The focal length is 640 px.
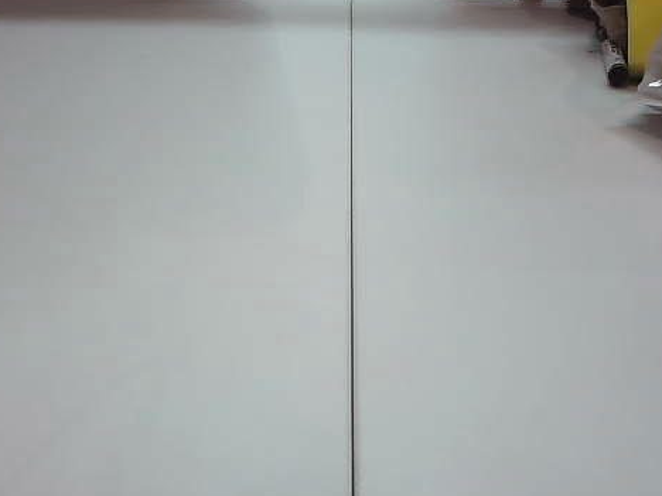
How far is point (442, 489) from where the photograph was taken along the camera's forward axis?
0.226m

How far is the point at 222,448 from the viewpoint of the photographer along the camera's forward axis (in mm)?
239

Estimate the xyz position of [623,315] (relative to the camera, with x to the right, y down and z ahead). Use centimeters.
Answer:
(13.8, 3.2, 30.4)

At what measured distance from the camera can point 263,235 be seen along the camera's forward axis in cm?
35.4

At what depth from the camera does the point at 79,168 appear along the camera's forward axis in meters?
0.411

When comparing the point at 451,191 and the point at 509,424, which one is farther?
the point at 451,191

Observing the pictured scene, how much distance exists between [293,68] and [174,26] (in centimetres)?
16.4

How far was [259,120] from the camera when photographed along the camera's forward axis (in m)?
0.473

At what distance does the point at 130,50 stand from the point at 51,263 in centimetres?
31.9

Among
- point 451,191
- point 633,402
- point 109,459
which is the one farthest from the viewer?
point 451,191

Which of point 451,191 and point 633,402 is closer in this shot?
point 633,402

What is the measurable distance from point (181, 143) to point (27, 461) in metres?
0.257

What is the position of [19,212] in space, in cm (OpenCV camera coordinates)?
(-17.7, -2.0, 36.8)

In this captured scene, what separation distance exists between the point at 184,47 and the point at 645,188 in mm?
408

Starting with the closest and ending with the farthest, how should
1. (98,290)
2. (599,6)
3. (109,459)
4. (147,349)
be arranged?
(109,459)
(147,349)
(98,290)
(599,6)

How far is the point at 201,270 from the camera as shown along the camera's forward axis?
32.7 centimetres

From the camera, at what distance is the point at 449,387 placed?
0.265 m

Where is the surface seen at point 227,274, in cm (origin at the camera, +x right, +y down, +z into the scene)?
(-5.3, 1.4, 32.5)

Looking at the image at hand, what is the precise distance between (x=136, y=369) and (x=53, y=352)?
39 mm

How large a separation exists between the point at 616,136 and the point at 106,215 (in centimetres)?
34.7

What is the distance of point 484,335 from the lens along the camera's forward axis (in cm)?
29.0

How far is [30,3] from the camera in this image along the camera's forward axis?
2.302ft

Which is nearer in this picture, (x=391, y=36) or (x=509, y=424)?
(x=509, y=424)
